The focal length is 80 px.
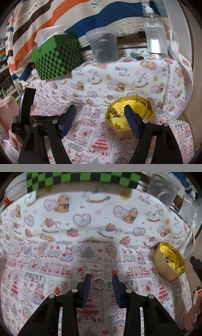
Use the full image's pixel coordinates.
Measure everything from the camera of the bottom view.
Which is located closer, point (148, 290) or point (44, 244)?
point (148, 290)

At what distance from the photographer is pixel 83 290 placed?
0.08 m

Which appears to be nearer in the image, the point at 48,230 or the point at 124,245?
the point at 48,230

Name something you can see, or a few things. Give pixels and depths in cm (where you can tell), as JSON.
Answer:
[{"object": "green checkered box", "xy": [82, 177]}, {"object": "printed cloth", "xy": [53, 272], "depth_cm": 12.3}, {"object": "small silver ring", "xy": [98, 283]}, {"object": "octagonal gold box", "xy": [162, 269], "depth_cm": 14.6}]

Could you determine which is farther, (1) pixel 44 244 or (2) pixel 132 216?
(1) pixel 44 244

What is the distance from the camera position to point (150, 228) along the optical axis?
15.4cm

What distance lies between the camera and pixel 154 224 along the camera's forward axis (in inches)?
5.63

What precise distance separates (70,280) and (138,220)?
0.18m

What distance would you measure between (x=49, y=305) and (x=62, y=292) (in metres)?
0.06

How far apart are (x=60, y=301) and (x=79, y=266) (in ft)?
0.28

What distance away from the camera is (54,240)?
0.560ft

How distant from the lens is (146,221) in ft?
0.46

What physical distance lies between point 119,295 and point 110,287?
0.06m

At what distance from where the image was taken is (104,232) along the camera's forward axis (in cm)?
16.6

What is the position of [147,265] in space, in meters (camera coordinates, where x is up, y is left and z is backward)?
(-0.025, -0.119, -0.171)

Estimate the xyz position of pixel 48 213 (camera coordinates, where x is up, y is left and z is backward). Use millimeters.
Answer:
(83, 100, -108)

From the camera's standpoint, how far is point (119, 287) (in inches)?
3.32

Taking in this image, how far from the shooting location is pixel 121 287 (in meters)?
0.08
